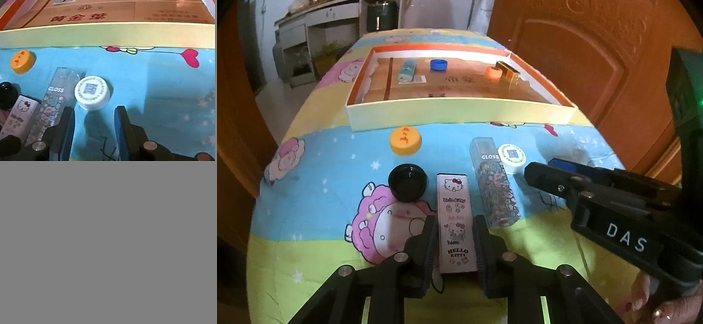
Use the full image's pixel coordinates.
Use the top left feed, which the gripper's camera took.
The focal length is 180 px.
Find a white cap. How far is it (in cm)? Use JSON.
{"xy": [92, 92], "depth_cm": 15.1}
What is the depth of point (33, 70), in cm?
19.8
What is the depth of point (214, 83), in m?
0.143
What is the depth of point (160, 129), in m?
0.129
